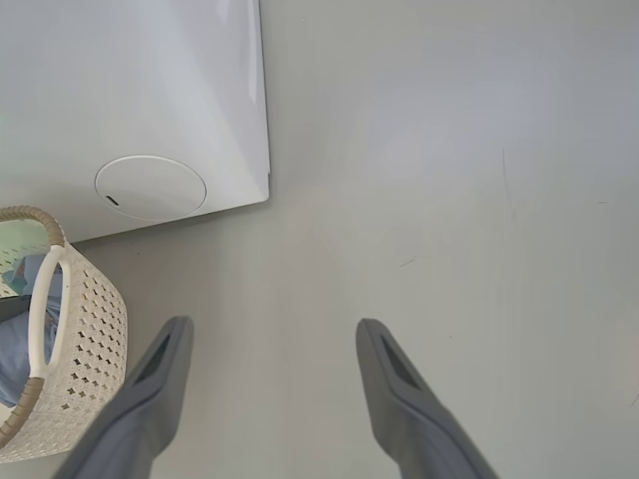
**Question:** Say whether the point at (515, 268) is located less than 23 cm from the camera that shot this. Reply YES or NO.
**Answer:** NO

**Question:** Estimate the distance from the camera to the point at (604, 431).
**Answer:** 31.8 cm

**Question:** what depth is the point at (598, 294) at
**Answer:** 36.5 cm

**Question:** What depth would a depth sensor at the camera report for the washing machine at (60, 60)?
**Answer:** 25.7 cm

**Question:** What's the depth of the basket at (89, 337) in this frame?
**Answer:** 32.6 cm

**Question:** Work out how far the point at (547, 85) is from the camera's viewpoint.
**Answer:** 46.8 cm

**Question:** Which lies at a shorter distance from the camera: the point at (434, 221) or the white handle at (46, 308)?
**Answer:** the white handle at (46, 308)

